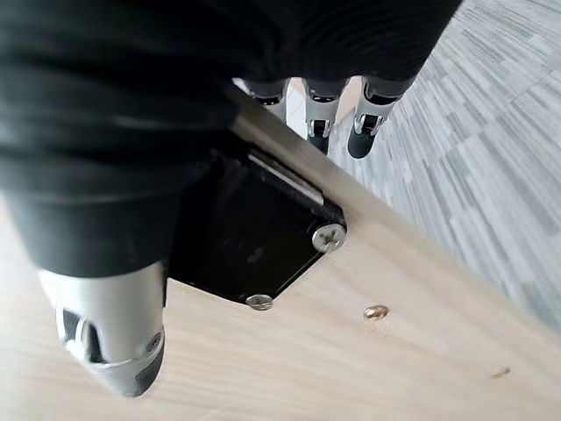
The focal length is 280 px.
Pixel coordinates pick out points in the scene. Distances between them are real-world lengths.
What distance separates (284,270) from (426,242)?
65 millimetres

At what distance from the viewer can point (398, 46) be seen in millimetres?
68

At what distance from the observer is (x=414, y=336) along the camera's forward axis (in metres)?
0.152

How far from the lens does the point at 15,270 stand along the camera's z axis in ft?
0.352

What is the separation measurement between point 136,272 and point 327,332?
10.9 centimetres

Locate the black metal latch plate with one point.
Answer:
[255, 238]

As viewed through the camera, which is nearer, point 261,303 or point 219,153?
point 219,153

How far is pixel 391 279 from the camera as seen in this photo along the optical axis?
124 millimetres

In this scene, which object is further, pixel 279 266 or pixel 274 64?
pixel 279 266

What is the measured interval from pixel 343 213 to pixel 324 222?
0.011 meters

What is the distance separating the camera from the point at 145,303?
0.246ft

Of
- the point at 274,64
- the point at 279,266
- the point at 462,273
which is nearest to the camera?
the point at 274,64

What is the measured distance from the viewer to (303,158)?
88 mm

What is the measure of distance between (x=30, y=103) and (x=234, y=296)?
0.083 meters

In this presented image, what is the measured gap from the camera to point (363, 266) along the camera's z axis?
11.8cm

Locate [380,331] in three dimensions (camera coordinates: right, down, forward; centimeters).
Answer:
(6.1, 5.7, 14.8)

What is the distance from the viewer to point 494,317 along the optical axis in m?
0.149

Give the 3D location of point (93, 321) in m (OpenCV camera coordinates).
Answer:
(-0.043, 0.024, 0.069)
